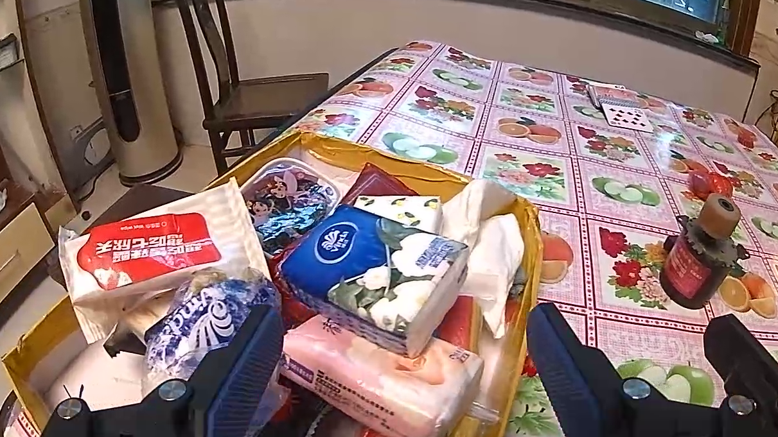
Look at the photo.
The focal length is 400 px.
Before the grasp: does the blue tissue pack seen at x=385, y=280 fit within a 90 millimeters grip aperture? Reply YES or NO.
YES
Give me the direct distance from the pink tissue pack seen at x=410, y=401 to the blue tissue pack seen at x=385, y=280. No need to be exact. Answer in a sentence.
A string stretched from the pink tissue pack seen at x=410, y=401 to the blue tissue pack seen at x=385, y=280 would measure 51 millimeters.
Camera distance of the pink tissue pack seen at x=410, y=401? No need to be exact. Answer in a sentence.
The picture puts the pink tissue pack seen at x=410, y=401 at a depth of 133 millimeters.
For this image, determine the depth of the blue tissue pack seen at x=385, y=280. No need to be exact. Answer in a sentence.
The blue tissue pack seen at x=385, y=280 sits 162 millimeters from the camera.
